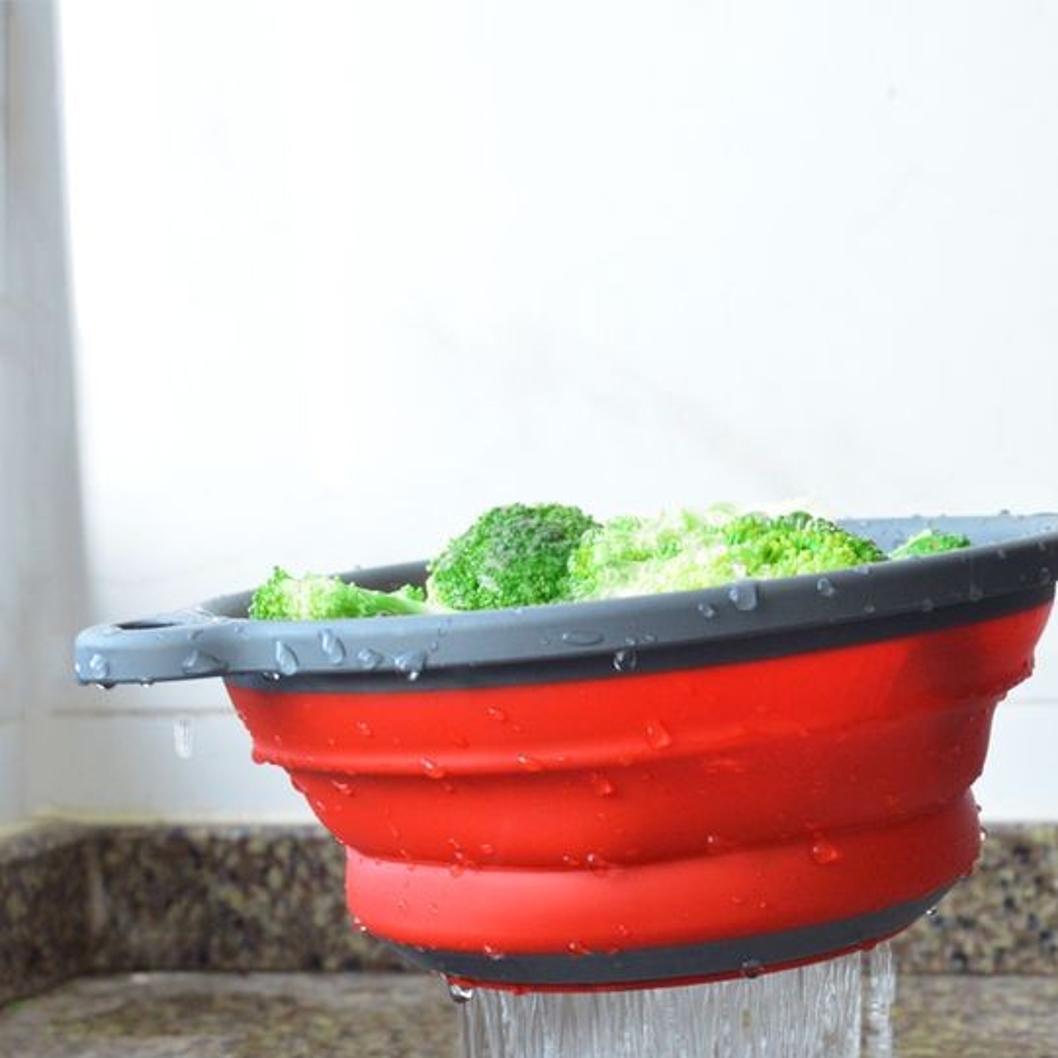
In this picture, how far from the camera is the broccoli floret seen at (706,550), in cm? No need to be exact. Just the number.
76
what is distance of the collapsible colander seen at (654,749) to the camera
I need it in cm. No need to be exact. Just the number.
69
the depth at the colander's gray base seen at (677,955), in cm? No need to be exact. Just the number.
72
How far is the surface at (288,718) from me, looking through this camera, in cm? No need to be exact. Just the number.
73
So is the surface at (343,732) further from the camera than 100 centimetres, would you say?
no
